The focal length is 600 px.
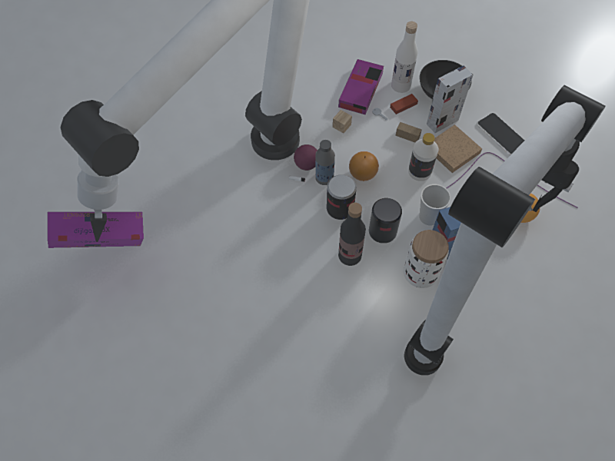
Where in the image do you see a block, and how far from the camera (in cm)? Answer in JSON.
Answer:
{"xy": [403, 104], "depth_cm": 174.9}

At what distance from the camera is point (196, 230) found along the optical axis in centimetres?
156.7

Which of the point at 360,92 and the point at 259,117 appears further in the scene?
the point at 360,92

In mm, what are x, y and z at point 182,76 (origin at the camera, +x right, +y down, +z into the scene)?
(-248, -307, 1188)

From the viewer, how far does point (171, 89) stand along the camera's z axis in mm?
1188

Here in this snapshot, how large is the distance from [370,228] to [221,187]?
0.426m

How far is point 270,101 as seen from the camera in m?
1.525

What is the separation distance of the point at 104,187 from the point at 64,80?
2.437 feet

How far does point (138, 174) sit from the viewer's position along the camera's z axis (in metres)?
1.657

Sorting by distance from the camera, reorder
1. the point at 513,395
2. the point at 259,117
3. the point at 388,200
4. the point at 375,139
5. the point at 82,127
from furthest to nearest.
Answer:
the point at 375,139, the point at 259,117, the point at 388,200, the point at 513,395, the point at 82,127

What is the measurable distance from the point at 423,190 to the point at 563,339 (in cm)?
48.3

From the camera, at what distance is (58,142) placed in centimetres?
171.4

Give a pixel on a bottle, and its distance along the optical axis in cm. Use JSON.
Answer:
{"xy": [324, 163], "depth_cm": 154.3}

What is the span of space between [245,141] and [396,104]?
0.454 metres

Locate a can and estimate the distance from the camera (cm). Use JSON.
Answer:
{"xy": [384, 220], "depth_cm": 145.0}

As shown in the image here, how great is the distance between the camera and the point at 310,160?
1603 millimetres

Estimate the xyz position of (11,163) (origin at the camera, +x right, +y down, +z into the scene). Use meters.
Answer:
(-0.834, -0.189, 1.680)

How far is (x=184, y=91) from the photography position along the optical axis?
1.804 m

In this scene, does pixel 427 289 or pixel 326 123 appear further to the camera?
pixel 326 123

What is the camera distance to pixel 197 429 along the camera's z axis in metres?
1.320
